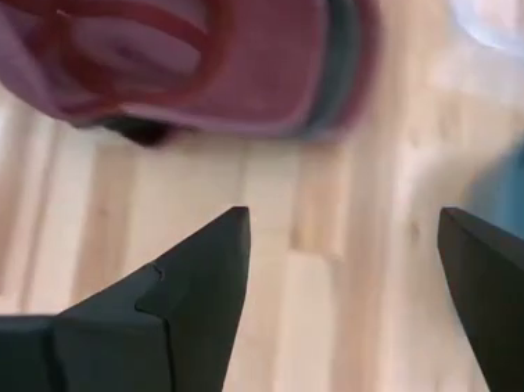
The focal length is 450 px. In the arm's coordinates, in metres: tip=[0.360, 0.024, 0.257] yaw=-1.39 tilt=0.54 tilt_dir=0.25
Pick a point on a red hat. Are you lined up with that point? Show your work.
Red hat: at (135, 25)
Going straight down, the gripper lands at: (328, 223)
Offset right in the picture ≈ -0.149 m
Offset up in the picture ≈ 0.149 m
Picture right, in the arm's axes = (cos(yaw), sin(yaw)) = (cos(-1.39), sin(-1.39)) = (0.180, -0.984)
Picture up, in the arm's axes = (-sin(yaw), cos(yaw)) = (0.984, 0.180)
Move = offset right × picture right + offset up × picture up = -0.149 × (0.180, -0.984) + 0.149 × (0.984, 0.180) = (0.120, 0.173) m
New position = tip + move = (0.360, 0.024) + (0.120, 0.173) = (0.480, 0.197) m
Length of the move = √(0.120² + 0.173²) = 0.211 m
Lined up (within 0.02 m)? 0.211 ≥ 0.02, so no
